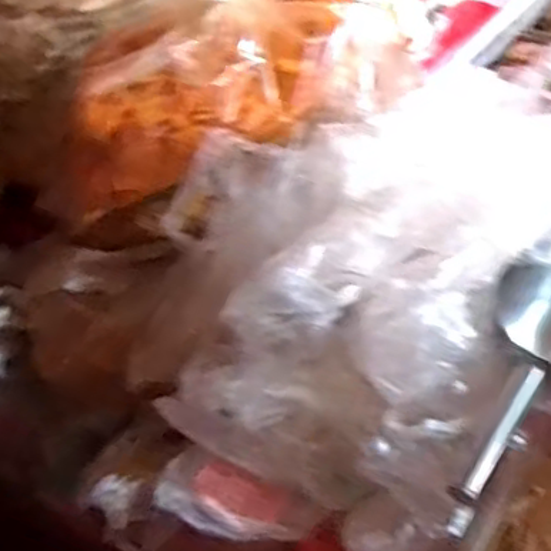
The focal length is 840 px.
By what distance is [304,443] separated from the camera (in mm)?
578

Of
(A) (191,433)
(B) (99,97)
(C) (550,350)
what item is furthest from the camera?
(B) (99,97)

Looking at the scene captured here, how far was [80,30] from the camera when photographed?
78.3 centimetres

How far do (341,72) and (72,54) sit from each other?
10.58 inches

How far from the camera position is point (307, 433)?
0.580 m

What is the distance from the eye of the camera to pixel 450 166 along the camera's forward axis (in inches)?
24.23

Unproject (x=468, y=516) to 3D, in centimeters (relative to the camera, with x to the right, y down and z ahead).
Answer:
(11.4, 14.1, 47.9)

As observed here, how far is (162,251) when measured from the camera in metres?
0.703

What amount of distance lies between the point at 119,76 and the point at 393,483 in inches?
14.68

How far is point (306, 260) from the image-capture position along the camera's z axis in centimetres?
57.3

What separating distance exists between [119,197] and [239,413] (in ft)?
0.681

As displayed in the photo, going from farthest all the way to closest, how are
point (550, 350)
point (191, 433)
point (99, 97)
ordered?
point (99, 97) > point (191, 433) > point (550, 350)

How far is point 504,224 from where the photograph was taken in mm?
580

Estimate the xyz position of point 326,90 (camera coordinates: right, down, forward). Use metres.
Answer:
(0.043, -0.152, 0.694)

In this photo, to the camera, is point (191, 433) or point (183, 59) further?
point (183, 59)

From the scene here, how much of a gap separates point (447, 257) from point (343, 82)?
0.627 ft

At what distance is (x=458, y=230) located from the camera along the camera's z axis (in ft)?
1.895

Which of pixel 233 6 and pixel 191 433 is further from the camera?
pixel 233 6

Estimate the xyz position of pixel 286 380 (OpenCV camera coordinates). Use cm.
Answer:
(0.8, 7.6, 60.2)

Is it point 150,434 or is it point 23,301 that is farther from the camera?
point 23,301

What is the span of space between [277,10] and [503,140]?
0.229 metres

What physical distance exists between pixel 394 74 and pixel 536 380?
0.334 meters

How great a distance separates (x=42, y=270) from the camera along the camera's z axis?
2.345 ft
